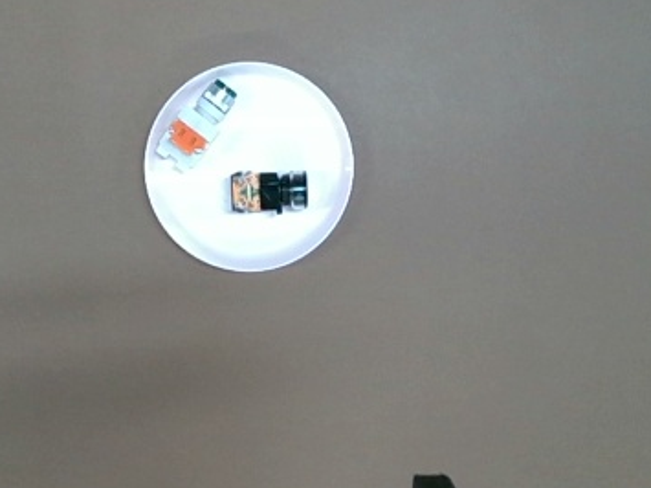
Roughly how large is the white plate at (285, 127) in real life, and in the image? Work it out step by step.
Actual span ≈ 18.2 cm
Opposite edges: (175, 94), (322, 240)
Span in pixels = sqrt((322 - 175)^2 + (240 - 94)^2) = 207 px
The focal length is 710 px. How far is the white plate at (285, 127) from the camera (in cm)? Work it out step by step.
Depth = focal length * actual span / span in pixels = 710 * 18.2 / 207 = 62.4 cm
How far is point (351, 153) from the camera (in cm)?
62.5
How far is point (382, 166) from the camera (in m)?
0.64
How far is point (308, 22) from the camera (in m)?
0.63
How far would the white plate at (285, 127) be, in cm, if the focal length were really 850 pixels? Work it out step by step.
Depth = focal length * actual span / span in pixels = 850 * 18.2 / 207 = 74.7 cm
